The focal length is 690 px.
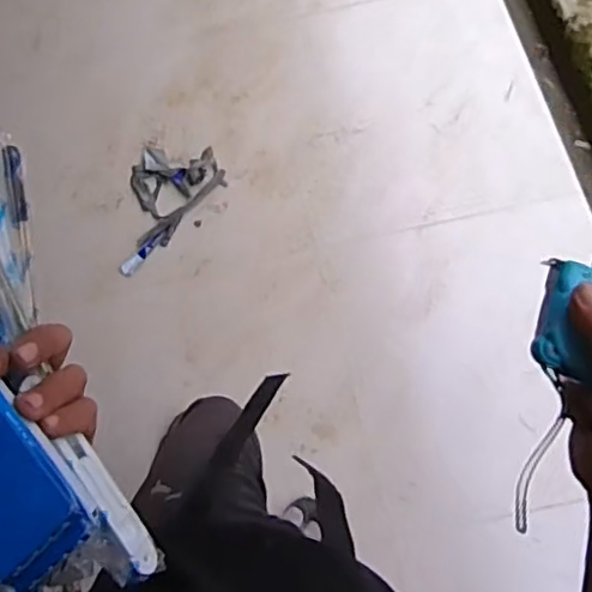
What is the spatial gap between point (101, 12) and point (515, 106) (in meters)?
1.037

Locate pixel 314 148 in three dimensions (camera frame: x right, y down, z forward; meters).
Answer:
(0.040, -0.344, 1.576)

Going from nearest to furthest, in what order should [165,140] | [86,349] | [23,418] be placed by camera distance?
[23,418]
[86,349]
[165,140]

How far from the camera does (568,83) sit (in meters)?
1.930

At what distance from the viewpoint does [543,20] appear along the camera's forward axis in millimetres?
1986

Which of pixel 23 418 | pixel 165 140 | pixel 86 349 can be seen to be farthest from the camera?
pixel 165 140

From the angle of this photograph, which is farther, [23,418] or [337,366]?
[337,366]

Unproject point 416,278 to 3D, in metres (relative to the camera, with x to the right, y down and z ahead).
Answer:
(0.257, -0.042, 1.540)

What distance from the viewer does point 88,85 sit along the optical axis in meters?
1.625

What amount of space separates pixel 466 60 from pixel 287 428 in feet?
3.122

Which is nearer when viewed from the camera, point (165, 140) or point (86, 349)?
point (86, 349)

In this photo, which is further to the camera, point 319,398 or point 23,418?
point 319,398

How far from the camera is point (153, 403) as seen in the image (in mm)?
1418

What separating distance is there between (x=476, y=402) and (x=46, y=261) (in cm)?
96.8

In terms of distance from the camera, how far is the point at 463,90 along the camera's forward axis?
1.613 m

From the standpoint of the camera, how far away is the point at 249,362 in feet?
4.821

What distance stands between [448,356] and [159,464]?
0.828 meters

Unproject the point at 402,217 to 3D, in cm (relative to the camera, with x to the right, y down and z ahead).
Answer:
(23.1, -17.8, 155.6)

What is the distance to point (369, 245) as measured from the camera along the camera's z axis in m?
1.543

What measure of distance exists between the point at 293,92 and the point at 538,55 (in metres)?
0.786

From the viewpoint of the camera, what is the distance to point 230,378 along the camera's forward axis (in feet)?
4.772

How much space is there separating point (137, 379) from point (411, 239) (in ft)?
2.201

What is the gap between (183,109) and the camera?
158.1 cm
